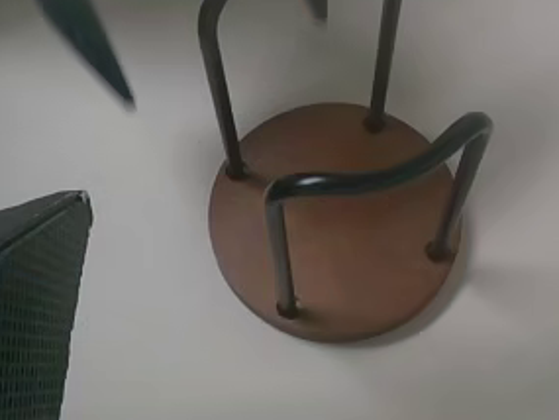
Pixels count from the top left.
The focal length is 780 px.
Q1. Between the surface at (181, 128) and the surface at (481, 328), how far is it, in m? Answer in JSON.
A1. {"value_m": 0.153}

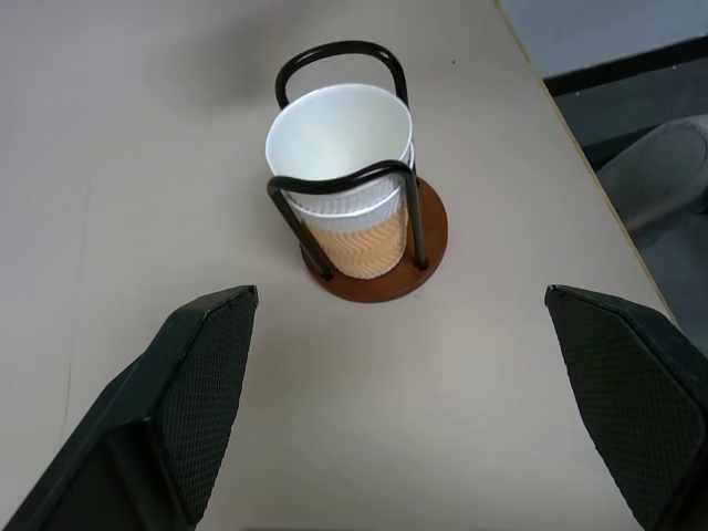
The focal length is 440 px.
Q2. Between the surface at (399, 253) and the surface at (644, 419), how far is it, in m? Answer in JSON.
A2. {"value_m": 0.209}

